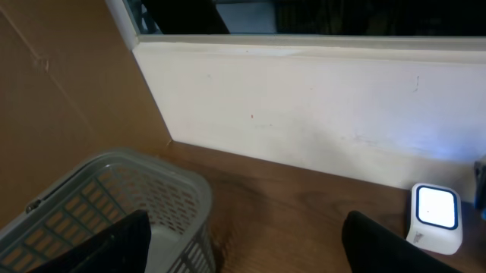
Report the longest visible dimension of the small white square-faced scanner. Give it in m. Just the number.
0.139
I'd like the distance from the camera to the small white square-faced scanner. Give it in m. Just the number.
0.495
